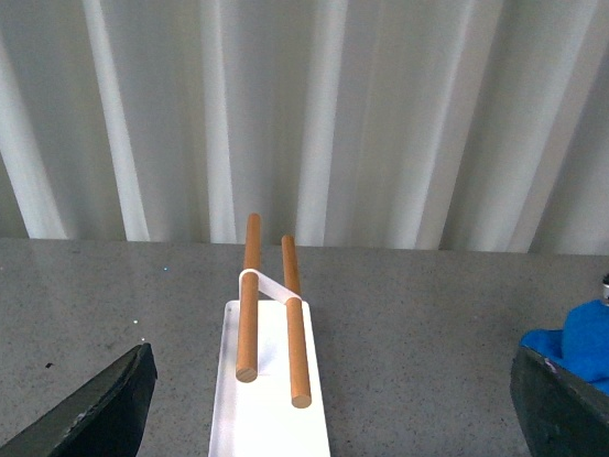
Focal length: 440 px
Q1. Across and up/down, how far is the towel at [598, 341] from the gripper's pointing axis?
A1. Shift 0.255 m right and 0.167 m down.

